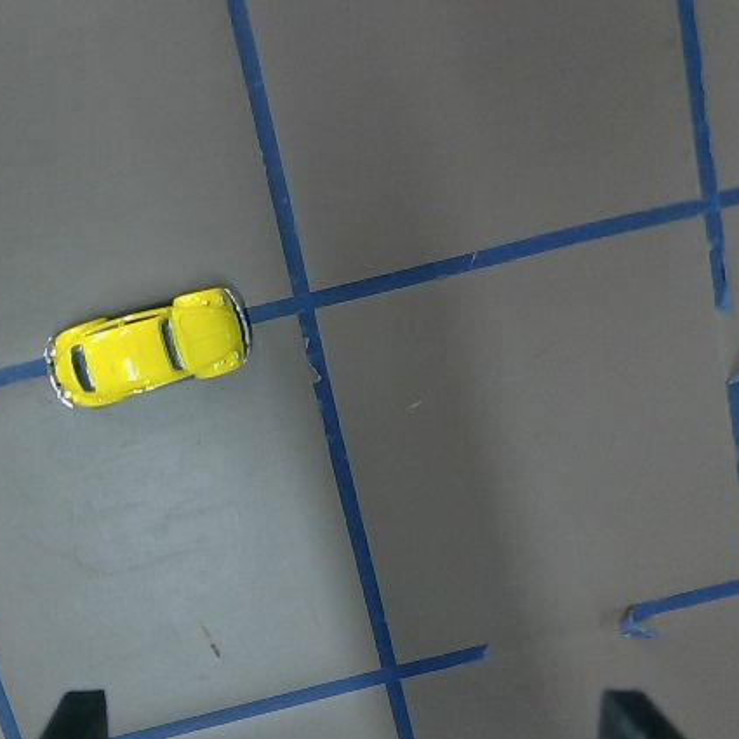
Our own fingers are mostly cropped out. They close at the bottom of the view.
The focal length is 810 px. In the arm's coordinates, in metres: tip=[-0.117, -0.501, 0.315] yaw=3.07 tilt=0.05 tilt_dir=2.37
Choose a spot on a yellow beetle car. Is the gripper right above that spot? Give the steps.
Yellow beetle car: pixel (103, 360)
Spot straight below the gripper: (286, 437)
Gap right in the picture ≈ -0.098 m
Gap up in the picture ≈ 0.051 m
Picture right, in the arm's axes = (cos(yaw), sin(yaw)) = (cos(3.07), sin(3.07)) = (-0.997, 0.072)
Picture up, in the arm's axes = (-sin(yaw), cos(yaw)) = (-0.072, -0.997)
Move = gap right * picture right + gap up * picture up = -0.098 * (-0.997, 0.072) + 0.051 * (-0.072, -0.997) = (0.094, -0.058) m
Target = tip + move = (-0.117, -0.501) + (0.094, -0.058) = (-0.023, -0.559) m
Distance to move = sqrt(0.094^2 + (-0.058)^2) = 0.110 m
Lined up (within 0.02 m)? 0.110 >= 0.02, so no
